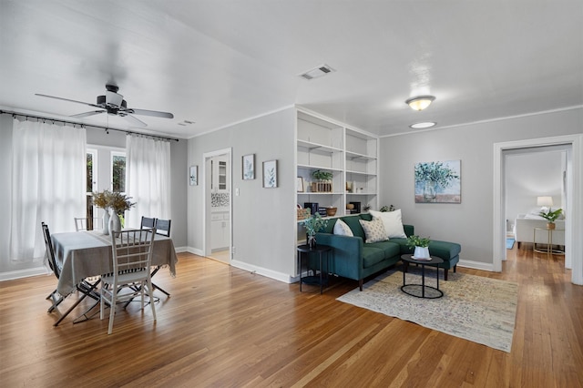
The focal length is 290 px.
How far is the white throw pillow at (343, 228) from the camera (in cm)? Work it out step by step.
Opposite edges: (333, 233), (352, 233)
Real size ≈ 29.1 cm
Apparent size = 352 − 333 = 19 px
Distance = focal length × real size ÷ apparent size = 290 × 29.1 ÷ 19 = 444.2 cm
